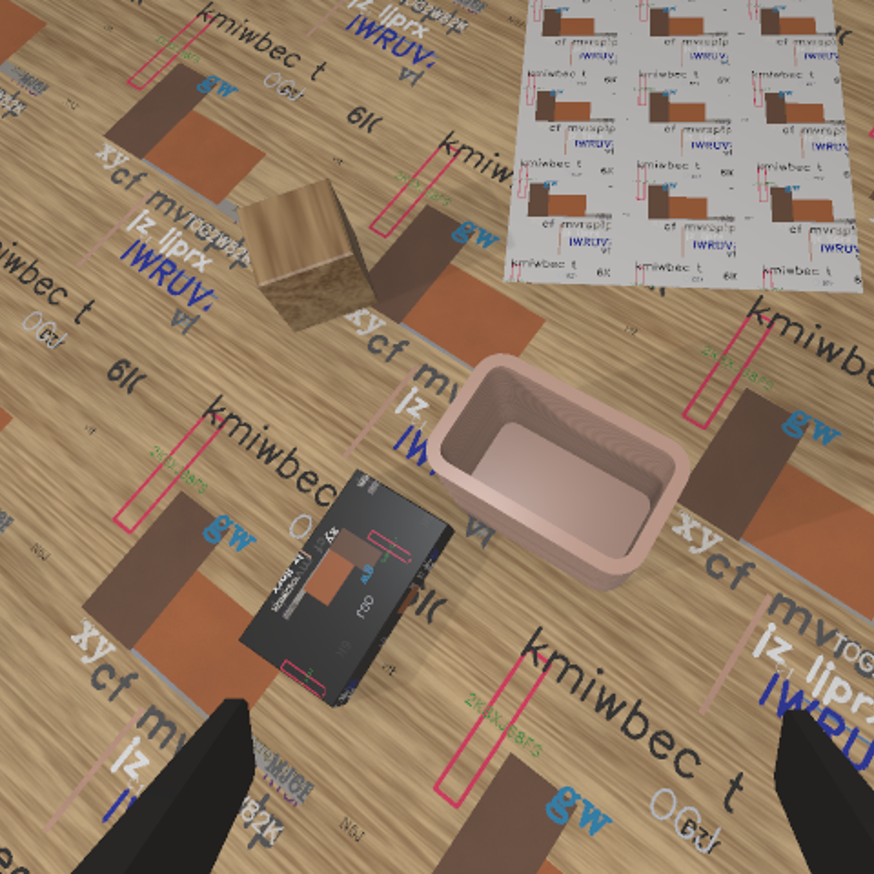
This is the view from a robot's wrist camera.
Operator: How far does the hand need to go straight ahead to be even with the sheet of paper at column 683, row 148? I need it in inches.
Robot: 14.1in more.
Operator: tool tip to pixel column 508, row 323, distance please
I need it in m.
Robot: Around 0.296m, I'd say.
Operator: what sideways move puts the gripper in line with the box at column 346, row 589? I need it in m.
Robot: 0.085m to the left, approximately.
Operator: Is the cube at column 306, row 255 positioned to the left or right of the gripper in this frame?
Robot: Going by the photo, left.
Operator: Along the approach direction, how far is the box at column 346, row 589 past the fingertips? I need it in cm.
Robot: 19.0cm or so.
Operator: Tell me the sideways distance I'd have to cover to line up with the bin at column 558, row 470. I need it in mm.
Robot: Maybe 21mm to the right.
